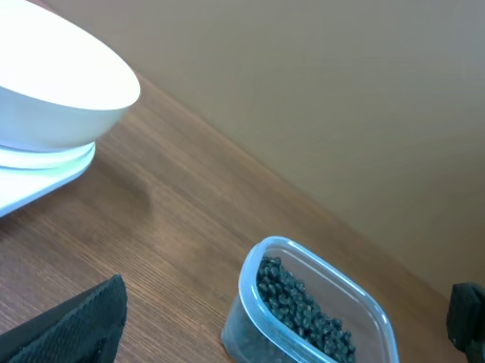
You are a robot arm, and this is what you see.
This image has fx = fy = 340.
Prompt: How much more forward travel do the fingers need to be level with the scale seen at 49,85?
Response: 27.0 cm

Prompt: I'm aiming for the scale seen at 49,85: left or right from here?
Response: left

